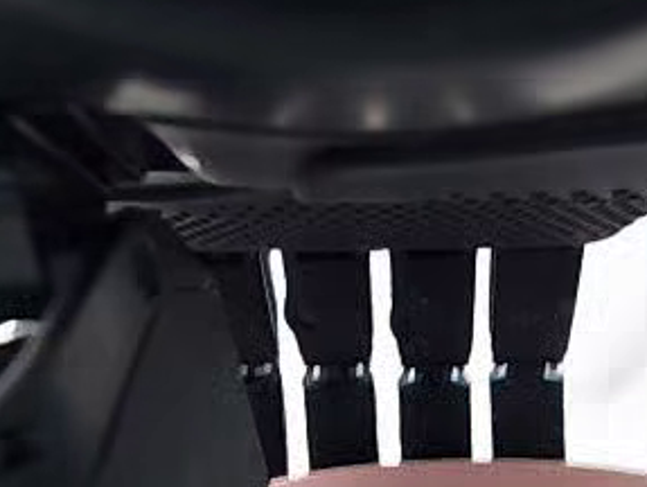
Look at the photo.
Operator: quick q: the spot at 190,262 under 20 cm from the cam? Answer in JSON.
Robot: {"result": true}
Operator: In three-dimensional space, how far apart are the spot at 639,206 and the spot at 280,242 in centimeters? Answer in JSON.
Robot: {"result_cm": 4.5}
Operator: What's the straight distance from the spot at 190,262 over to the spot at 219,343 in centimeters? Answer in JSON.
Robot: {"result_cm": 0.9}
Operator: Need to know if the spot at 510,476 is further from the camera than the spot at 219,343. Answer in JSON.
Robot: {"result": true}
